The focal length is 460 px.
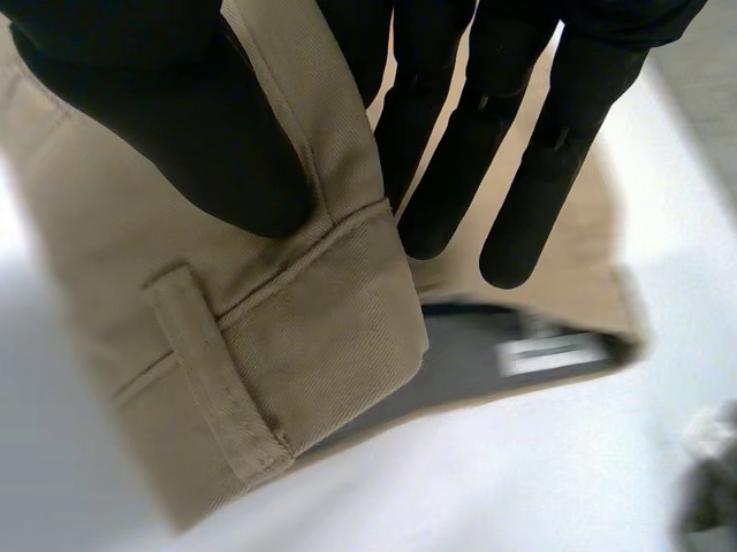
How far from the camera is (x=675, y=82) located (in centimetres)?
54.8

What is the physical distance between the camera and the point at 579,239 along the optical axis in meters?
0.324

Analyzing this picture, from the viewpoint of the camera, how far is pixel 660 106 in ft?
1.837

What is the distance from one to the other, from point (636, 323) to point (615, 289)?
28 mm

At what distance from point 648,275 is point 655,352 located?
0.072 meters

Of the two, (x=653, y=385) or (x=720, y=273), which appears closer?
(x=653, y=385)

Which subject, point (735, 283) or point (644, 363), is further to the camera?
point (735, 283)

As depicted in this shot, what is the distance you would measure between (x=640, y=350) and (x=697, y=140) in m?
0.386

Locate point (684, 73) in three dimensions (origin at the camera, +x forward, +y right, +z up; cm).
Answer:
(54.0, 38.5, 24.0)

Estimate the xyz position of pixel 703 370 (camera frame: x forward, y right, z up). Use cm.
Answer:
(34.9, 26.3, -7.7)

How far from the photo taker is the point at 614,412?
0.271 meters

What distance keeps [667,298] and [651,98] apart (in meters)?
0.319

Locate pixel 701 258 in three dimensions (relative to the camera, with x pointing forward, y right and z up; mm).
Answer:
(442, 332, 14)

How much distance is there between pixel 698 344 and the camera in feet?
1.193

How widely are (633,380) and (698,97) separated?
0.432 metres

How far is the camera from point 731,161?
52.8 centimetres

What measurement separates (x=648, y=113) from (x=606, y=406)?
1.376 feet

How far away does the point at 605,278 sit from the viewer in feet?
1.054

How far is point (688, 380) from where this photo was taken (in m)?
0.330

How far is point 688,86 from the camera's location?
0.540m
